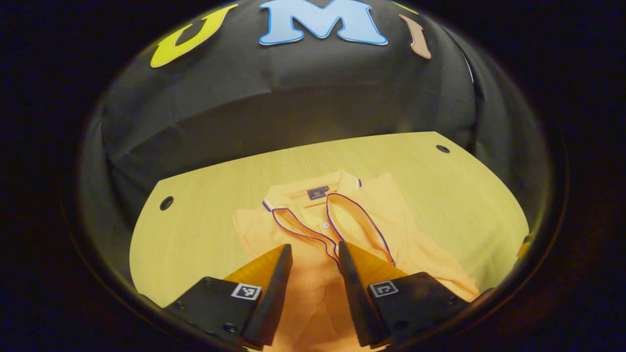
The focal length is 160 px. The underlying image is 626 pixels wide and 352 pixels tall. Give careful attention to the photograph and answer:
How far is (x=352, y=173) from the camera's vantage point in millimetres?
320

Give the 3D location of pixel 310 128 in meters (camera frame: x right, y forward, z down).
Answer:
(-0.009, 0.440, -0.172)

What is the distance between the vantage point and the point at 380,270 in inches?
3.36

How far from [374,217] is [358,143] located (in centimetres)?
29.4

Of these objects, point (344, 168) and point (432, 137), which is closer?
point (344, 168)

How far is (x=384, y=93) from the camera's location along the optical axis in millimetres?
379

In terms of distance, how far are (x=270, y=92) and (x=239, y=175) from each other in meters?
0.260

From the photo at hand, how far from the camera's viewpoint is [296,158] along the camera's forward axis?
1.279 feet

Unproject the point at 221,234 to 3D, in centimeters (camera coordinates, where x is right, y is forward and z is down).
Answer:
(-15.3, 21.5, 10.5)

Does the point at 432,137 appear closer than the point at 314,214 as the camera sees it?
No

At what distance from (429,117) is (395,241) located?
584 mm

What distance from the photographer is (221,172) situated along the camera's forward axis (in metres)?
0.370

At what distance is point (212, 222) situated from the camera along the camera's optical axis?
237 millimetres

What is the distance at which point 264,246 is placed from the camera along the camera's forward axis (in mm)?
197

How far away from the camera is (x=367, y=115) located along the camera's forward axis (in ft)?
1.423

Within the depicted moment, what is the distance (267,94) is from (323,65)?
175 millimetres

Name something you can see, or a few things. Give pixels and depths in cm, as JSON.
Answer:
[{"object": "shirt", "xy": [313, 293], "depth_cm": 13.4}, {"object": "worktop", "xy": [205, 230], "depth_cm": 22.2}]

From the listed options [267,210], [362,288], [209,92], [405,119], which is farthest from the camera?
[405,119]
